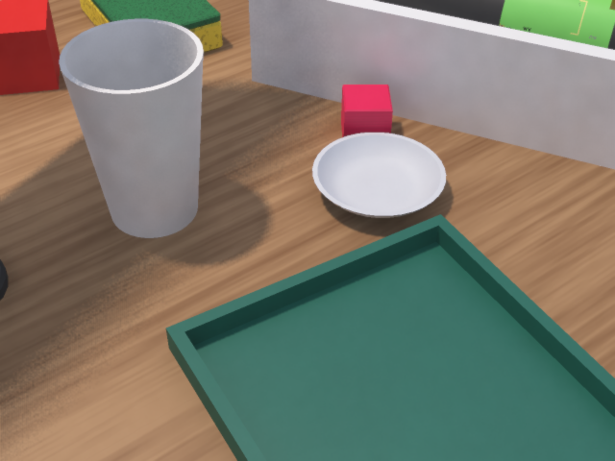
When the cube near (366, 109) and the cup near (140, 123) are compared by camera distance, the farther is the cube.
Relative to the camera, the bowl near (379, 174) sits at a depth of 539mm.
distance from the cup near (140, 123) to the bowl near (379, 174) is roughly 165mm
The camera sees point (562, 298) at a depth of 468mm.
